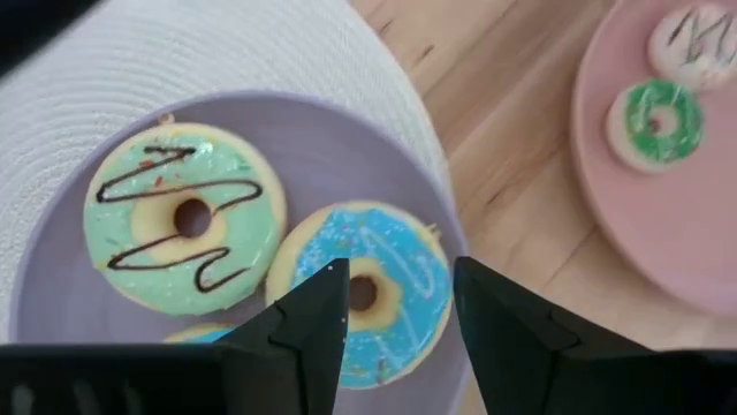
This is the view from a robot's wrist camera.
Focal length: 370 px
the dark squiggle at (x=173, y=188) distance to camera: 15.3 centimeters
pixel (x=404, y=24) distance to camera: 20.9 centimeters
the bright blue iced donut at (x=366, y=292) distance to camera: 17.1 centimeters
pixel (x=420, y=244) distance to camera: 16.5 centimeters
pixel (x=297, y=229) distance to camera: 16.2 centimeters
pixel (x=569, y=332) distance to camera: 6.3 centimeters
